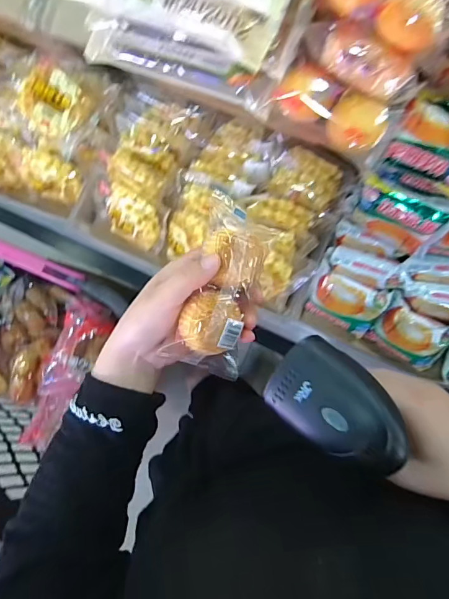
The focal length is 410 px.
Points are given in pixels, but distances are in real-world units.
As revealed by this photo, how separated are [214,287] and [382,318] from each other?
0.28 m

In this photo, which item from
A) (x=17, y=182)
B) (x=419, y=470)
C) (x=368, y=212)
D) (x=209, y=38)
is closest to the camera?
(x=419, y=470)

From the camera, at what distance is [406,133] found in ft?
1.22

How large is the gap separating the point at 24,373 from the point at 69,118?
52.8cm

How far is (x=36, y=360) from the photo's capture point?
32.15 inches

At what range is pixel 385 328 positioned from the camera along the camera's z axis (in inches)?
18.97

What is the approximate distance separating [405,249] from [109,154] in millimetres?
360

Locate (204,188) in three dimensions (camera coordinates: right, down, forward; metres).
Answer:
(-0.024, -0.133, 0.483)

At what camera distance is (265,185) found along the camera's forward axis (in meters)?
0.48

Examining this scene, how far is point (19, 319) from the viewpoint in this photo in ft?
2.84

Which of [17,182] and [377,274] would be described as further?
[17,182]

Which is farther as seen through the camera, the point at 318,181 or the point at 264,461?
the point at 318,181

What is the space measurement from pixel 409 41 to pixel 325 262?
226 mm

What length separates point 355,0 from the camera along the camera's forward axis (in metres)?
0.31

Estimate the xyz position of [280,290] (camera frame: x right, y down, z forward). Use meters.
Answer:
(0.065, -0.012, 0.482)

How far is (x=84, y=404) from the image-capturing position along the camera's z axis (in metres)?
0.33

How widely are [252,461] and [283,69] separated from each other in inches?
13.72

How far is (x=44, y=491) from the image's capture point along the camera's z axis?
1.062 feet

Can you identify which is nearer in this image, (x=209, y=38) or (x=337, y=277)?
(x=209, y=38)

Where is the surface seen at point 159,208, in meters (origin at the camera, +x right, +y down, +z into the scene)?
(-0.077, -0.108, 0.481)

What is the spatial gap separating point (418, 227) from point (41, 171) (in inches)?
17.16

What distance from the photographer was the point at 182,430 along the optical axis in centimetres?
55.5

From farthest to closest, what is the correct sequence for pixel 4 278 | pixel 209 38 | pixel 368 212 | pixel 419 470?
pixel 4 278 > pixel 368 212 > pixel 209 38 > pixel 419 470
